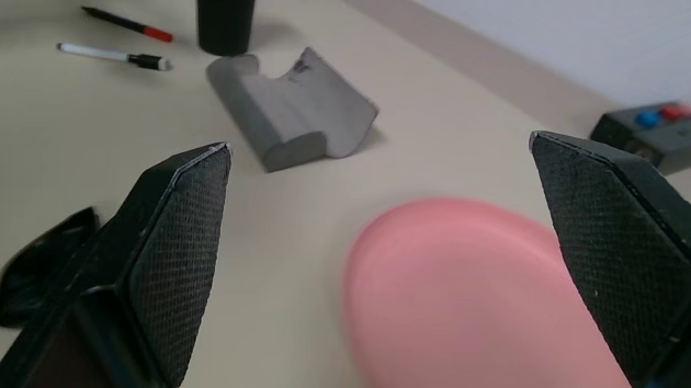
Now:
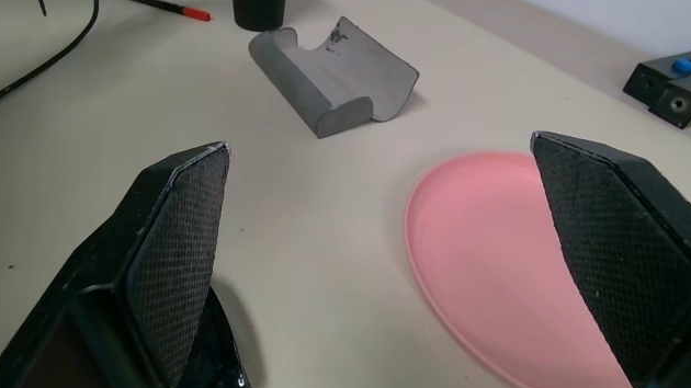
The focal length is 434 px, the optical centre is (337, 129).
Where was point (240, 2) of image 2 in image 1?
[204, 25]
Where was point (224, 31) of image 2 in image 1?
[184, 53]
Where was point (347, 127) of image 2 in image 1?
[298, 162]
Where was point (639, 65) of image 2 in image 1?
[604, 115]
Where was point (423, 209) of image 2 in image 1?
[368, 256]
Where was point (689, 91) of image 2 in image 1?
[650, 145]
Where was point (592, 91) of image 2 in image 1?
hidden
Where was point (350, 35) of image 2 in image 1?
[313, 66]
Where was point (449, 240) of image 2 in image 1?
[392, 292]
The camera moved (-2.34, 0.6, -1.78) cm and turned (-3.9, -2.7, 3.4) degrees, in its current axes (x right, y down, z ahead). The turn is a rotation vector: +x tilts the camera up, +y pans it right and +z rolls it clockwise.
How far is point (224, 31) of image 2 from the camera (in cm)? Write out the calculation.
Match in image 1: (184, 53)
Lens distortion: small
With the camera's turn undone = (184, 53) rotated by (3.9, 2.7, -3.4) degrees = (200, 32)
Disparity in x = 200 - 224 = -24 px
Pixels from centre = 200 - 337 = -137 px
Depth = (focal length * move right - pixels from centre * move ahead) / disparity = (434 * (-2.34) - (-137) * (-1.78)) / (-24) = (-1015.56 - 243.86) / (-24) = -1259.42 / (-24) = 52.5 cm
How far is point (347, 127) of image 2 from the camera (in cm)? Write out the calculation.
Match in image 1: (298, 162)
Lens distortion: small
With the camera's turn undone = (298, 162) rotated by (3.9, 2.7, -3.4) degrees = (320, 134)
Disparity in x = 320 - 347 = -27 px
Pixels from centre = 320 - 337 = -17 px
Depth = (focal length * move right - pixels from centre * move ahead) / disparity = (434 * (-2.34) - (-17) * (-1.78)) / (-27) = (-1015.56 - 30.26) / (-27) = -1045.82 / (-27) = 38.7 cm
